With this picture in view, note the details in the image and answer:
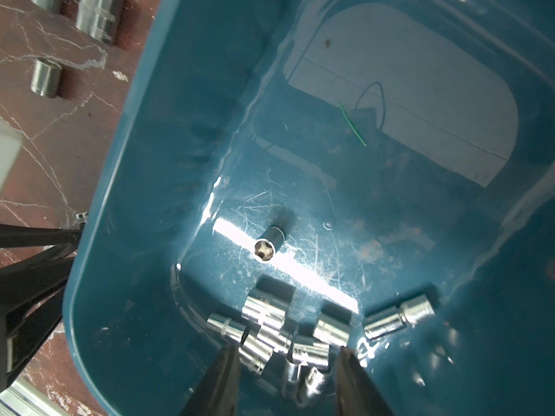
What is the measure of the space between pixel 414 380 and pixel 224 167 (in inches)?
5.62

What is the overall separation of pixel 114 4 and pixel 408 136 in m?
0.17

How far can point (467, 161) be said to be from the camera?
0.394 feet

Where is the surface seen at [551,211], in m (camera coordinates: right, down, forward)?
(0.118, 0.001, 0.111)

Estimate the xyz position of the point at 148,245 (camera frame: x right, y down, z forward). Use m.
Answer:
(-0.071, 0.019, 0.148)

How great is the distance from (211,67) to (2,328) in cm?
14.2

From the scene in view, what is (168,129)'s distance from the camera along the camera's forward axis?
4.25 inches

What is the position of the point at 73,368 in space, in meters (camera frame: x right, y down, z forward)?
(-0.186, 0.137, 0.246)

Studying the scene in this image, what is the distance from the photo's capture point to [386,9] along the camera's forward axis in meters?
0.12

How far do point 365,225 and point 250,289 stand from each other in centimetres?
8.1

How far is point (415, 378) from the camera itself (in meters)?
0.13

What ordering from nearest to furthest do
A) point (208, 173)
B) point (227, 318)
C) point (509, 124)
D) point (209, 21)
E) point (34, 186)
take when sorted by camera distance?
point (209, 21) < point (509, 124) < point (208, 173) < point (227, 318) < point (34, 186)

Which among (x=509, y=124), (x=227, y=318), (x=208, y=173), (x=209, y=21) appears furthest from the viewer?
(x=227, y=318)

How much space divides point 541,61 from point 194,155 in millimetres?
156

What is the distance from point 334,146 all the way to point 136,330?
15.0 centimetres

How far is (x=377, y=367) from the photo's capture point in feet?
0.49

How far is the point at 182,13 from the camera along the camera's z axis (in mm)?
81

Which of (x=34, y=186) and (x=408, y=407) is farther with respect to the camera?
(x=34, y=186)

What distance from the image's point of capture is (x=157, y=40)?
83mm

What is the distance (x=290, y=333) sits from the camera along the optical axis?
163mm

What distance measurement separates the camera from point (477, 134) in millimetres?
117

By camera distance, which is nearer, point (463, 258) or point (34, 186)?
point (463, 258)

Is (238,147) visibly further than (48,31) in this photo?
No
